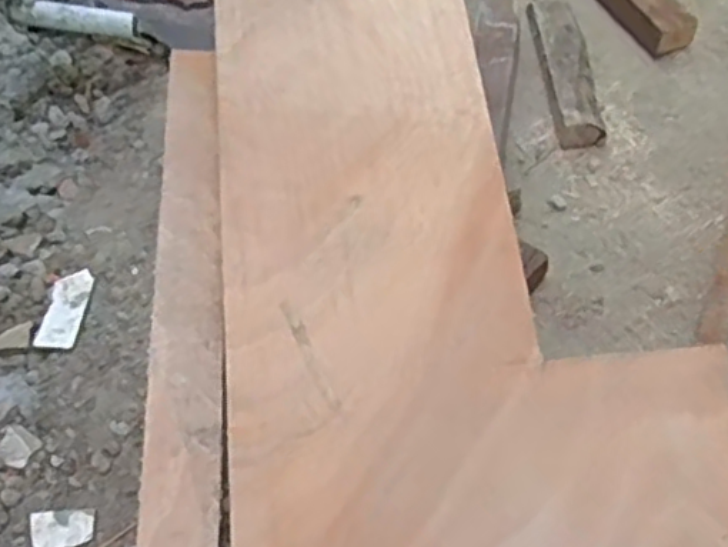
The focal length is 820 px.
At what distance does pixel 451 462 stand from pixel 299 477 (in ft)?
0.457

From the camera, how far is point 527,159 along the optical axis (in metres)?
1.046

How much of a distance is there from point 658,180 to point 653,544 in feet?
1.613

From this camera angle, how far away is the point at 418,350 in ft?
2.637

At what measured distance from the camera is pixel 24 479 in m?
0.755

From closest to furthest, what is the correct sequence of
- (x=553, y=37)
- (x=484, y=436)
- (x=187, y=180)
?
(x=484, y=436) → (x=187, y=180) → (x=553, y=37)

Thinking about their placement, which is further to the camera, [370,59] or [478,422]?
[370,59]

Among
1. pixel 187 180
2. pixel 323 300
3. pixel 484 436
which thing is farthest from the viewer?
pixel 187 180

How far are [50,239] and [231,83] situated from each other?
27.0cm

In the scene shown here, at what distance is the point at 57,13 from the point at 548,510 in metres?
0.883

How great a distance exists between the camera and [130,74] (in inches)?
43.10

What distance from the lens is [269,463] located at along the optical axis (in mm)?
739

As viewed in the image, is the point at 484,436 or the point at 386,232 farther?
the point at 386,232

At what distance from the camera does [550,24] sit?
1.142m

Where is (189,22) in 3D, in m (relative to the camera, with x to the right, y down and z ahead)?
(-0.234, -0.335, 1.165)

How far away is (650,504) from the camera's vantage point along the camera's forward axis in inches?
27.88

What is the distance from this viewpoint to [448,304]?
82.8 cm

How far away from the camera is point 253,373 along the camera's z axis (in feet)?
2.601

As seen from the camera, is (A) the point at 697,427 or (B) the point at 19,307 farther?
(B) the point at 19,307

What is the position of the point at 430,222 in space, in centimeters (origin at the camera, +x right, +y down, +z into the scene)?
(7.2, -5.2, 87.6)

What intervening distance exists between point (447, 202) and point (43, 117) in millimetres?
532

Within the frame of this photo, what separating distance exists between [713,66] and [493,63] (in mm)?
307

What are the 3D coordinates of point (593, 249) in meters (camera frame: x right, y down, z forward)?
(0.272, -0.026, 0.965)
